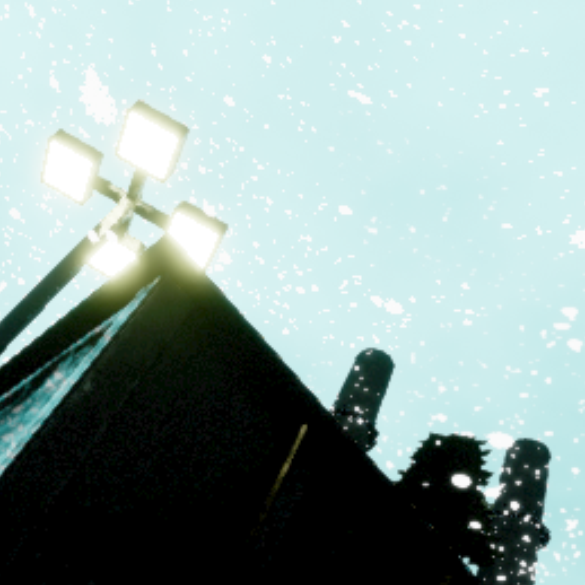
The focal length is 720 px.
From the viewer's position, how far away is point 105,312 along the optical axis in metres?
2.37

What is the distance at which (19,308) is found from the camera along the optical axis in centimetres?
705

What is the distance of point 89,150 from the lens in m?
8.83

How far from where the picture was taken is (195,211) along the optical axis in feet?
29.1

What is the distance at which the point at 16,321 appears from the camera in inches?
273

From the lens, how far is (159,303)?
83.3 inches

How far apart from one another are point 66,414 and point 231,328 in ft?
2.19

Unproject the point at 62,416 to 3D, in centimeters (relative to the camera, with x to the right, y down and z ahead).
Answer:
(-57, 30, 170)

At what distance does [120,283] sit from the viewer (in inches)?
89.7

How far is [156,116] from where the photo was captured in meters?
8.29

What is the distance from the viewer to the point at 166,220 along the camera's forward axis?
899 centimetres

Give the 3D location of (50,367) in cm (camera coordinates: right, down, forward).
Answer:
(-86, 26, 247)

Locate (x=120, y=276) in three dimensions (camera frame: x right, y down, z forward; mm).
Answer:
(-546, -56, 2264)
